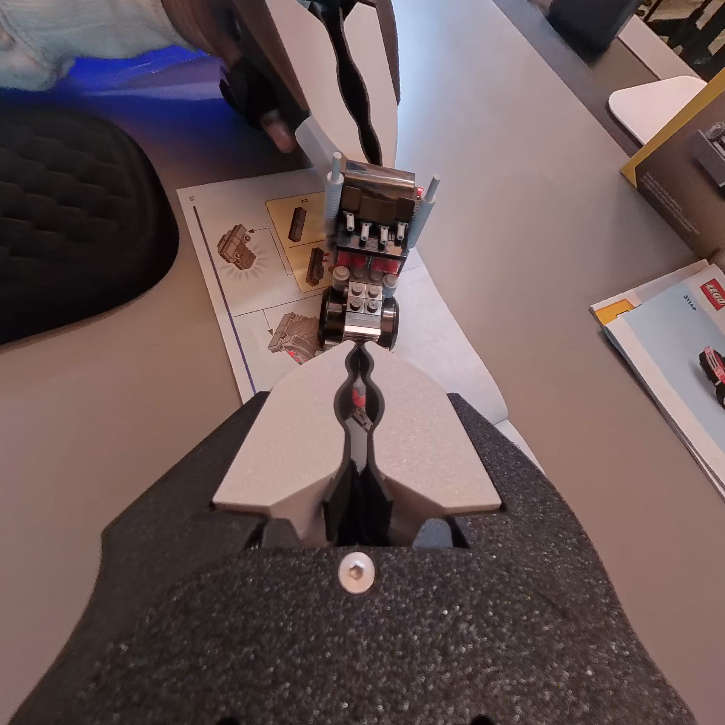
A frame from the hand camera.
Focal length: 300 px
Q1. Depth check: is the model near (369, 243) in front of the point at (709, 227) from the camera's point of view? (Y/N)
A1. Y

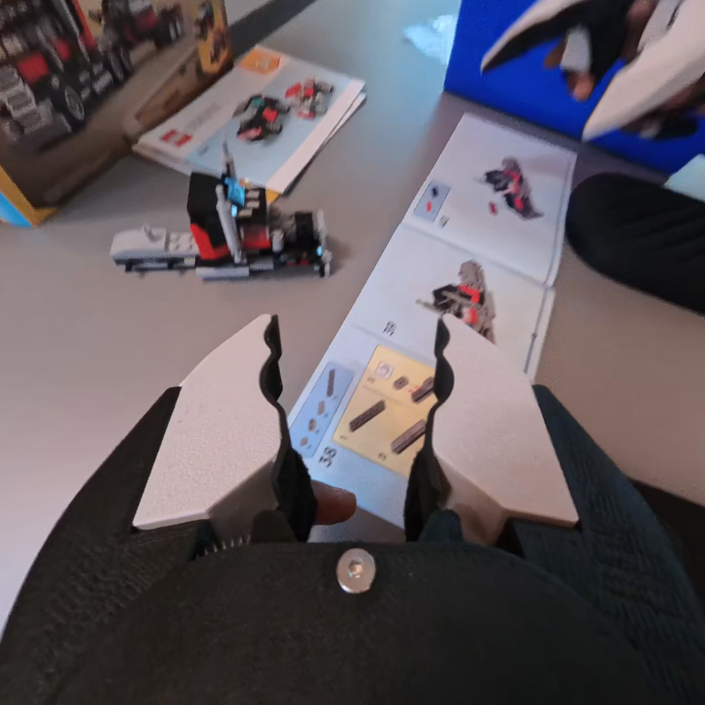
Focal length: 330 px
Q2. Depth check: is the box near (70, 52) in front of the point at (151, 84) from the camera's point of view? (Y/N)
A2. Y

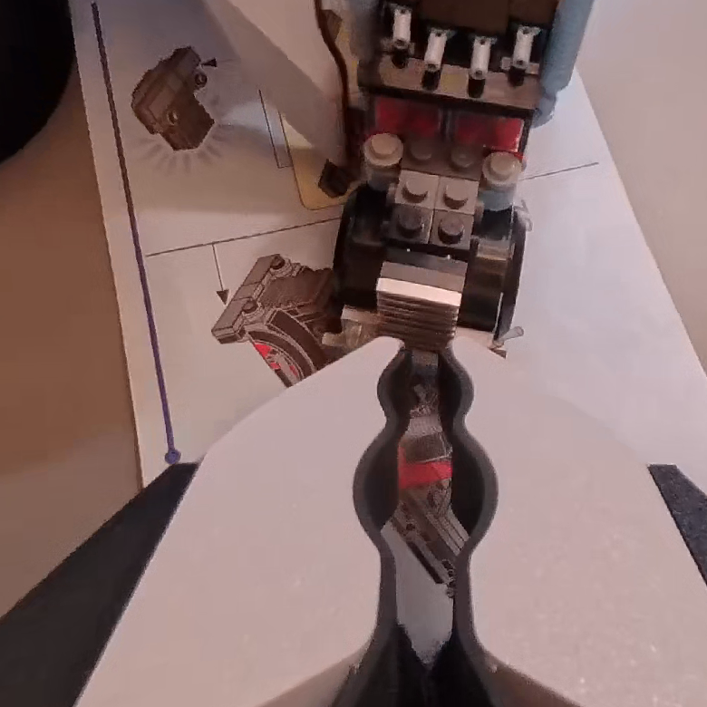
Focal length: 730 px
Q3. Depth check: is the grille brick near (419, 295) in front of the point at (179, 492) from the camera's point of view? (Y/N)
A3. N

